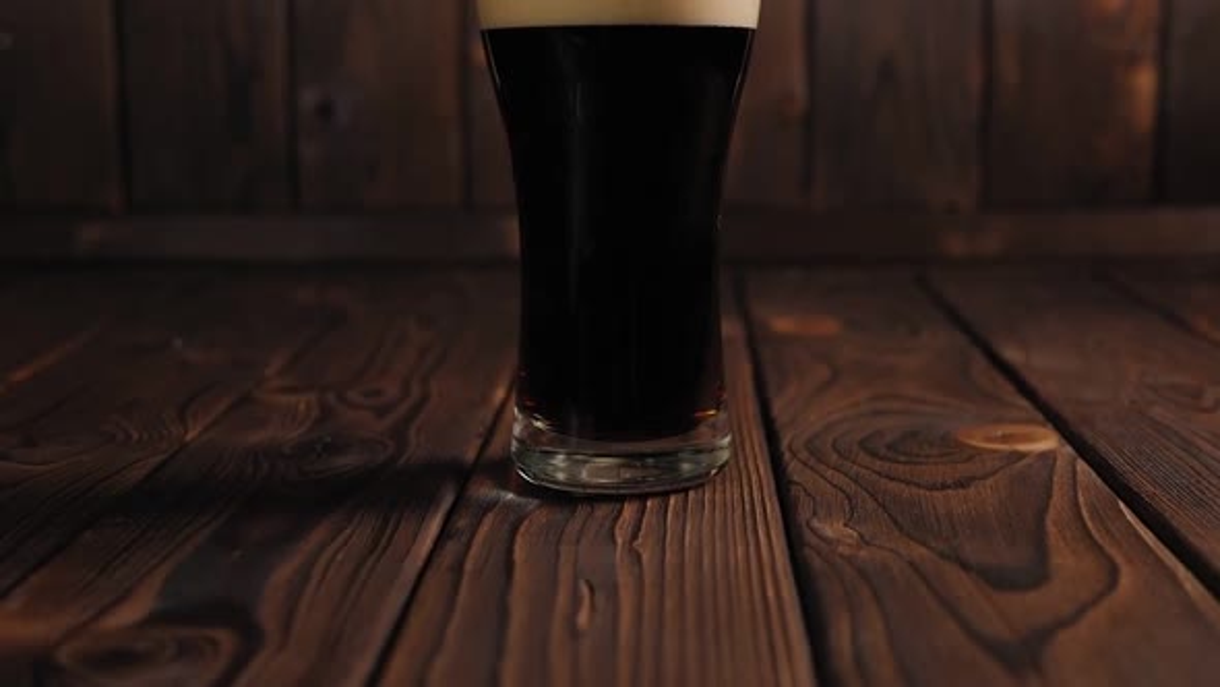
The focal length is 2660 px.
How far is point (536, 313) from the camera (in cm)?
76.9
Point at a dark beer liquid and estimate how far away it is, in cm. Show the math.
Location: (621, 220)
Endpoints: (617, 30), (621, 439)
Span in pixels = sqrt((621 - 617)^2 + (439 - 30)^2) = 409 px
True span ≈ 11.6 cm
Depth = focal length * true span / span in pixels = 2660 * 11.6 / 409 = 75.4 cm
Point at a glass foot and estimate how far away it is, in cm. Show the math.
Location: (621, 460)
Endpoints: (513, 460), (730, 456)
Span in pixels = sqrt((730 - 513)^2 + (460 - 456)^2) = 217 px
True span ≈ 6.2 cm
Depth = focal length * true span / span in pixels = 2660 * 6.2 / 217 = 76.0 cm
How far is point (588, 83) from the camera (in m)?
0.735
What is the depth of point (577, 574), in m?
0.690
